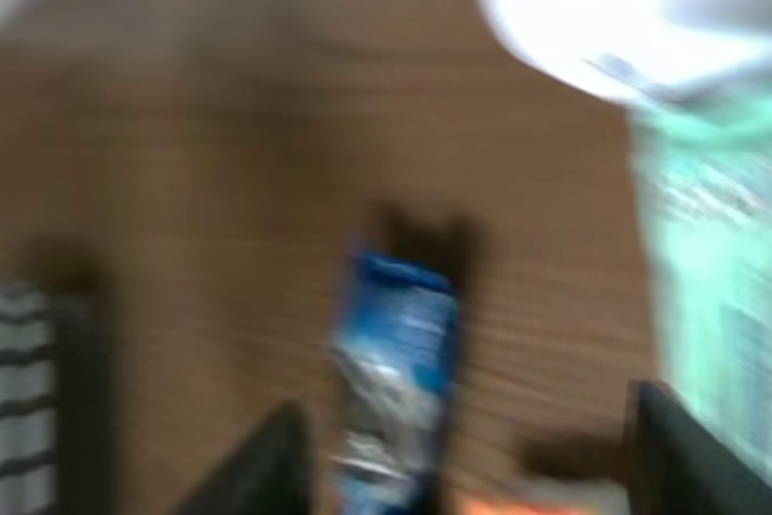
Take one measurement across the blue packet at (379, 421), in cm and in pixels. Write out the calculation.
Real size: about 3.6 cm
Edges: (344, 421), (443, 422)
Size in pixels = sqrt((443 - 344)^2 + (422 - 421)^2) = 99 px
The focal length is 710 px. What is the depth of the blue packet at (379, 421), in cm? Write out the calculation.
Depth = focal length * real size / size in pixels = 710 * 3.6 / 99 = 25.8 cm
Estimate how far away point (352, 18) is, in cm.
30.8
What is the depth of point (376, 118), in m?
0.30
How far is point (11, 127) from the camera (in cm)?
64.3
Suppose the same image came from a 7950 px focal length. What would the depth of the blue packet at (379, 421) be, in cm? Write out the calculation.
Depth = focal length * real size / size in pixels = 7950 * 3.6 / 99 = 289.1 cm
